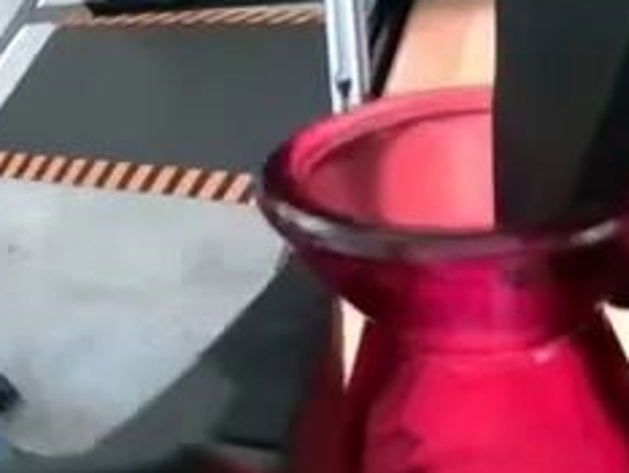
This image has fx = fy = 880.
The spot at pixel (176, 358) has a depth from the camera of 154 centimeters.
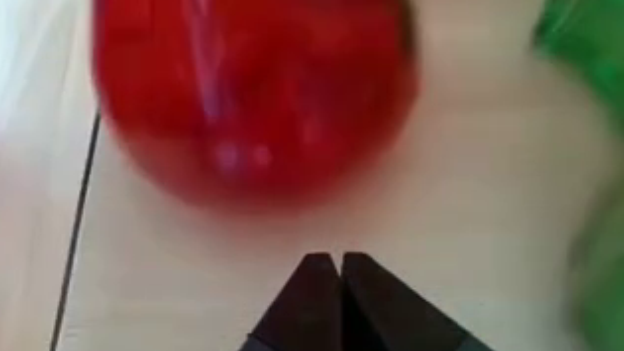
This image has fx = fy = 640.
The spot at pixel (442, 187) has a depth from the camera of 19 centimeters.
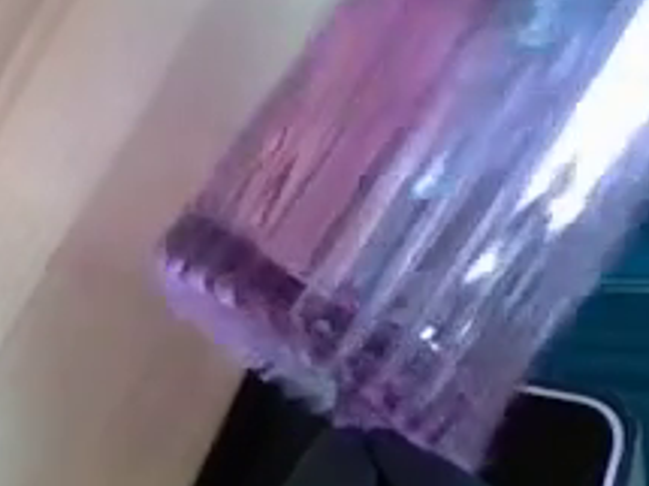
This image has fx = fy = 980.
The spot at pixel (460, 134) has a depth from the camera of 12 centimeters.
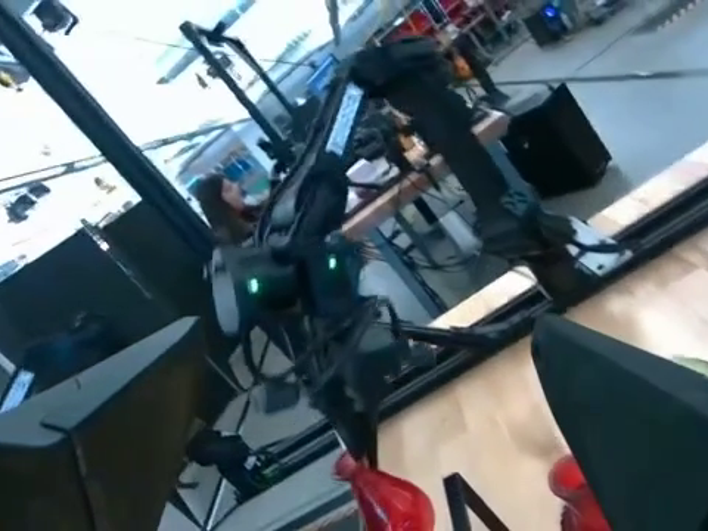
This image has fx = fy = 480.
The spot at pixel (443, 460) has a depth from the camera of 60 centimeters.
